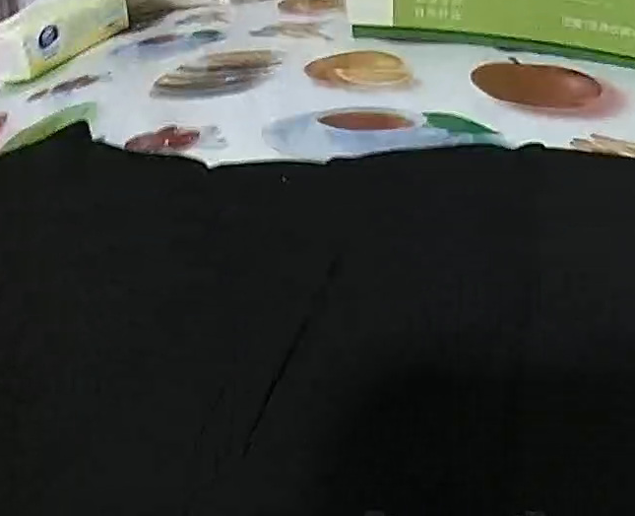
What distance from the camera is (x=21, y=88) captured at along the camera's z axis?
20.21 inches

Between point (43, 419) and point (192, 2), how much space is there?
1.850ft

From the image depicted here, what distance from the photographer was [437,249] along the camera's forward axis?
20.3cm

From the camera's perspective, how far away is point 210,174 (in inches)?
10.68

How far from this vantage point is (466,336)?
0.171 metres

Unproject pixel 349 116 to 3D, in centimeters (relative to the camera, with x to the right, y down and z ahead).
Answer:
(1.5, -7.7, 32.6)

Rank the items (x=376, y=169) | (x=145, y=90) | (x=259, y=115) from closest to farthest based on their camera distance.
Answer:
(x=376, y=169) → (x=259, y=115) → (x=145, y=90)

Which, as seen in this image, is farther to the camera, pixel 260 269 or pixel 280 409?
pixel 260 269

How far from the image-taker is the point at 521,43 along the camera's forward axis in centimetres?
39.8

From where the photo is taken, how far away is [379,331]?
0.581ft

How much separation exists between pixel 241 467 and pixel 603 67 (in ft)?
1.175

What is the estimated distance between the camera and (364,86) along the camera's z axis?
36.2 centimetres

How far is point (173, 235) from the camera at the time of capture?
0.234 meters

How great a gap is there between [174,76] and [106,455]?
13.29 inches

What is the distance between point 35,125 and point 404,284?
34.3 cm

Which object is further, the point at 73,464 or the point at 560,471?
the point at 73,464

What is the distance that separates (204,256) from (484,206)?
10.4 cm

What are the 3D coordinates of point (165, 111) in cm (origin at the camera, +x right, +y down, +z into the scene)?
(-9.9, -9.5, 37.5)

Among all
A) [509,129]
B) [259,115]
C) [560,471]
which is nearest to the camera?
[560,471]

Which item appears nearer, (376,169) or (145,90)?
(376,169)

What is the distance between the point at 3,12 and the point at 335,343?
0.847 m

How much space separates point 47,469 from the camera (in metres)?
0.158

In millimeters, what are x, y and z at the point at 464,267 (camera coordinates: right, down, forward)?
(47, 3, 194)
